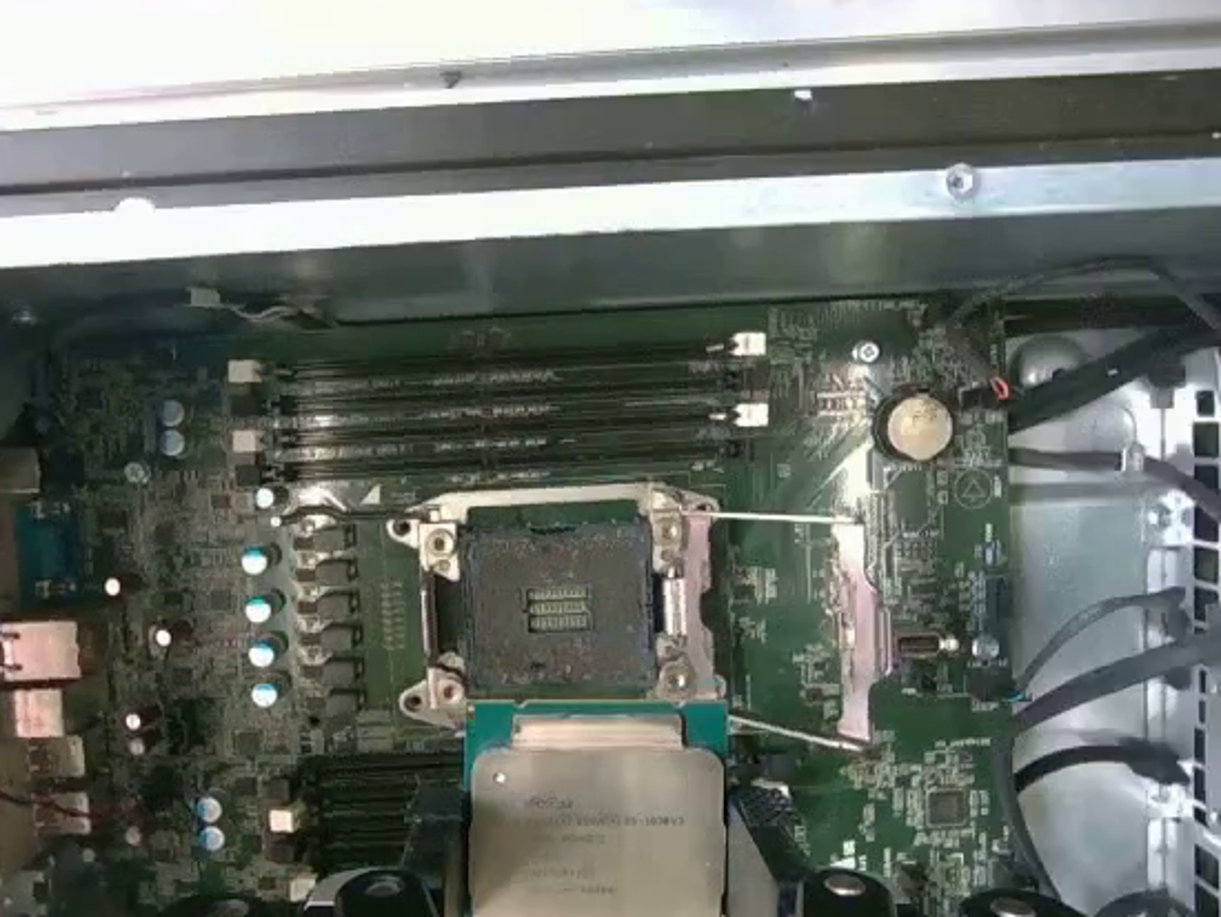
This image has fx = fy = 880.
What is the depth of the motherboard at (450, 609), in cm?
27.1
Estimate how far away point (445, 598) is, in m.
0.276
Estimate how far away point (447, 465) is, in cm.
27.5
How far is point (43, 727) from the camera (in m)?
0.266
